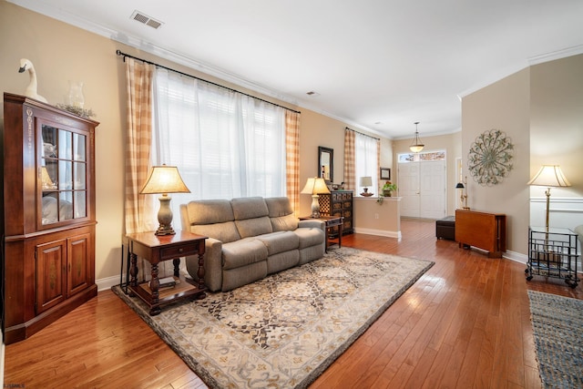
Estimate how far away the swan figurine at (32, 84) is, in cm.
213.1
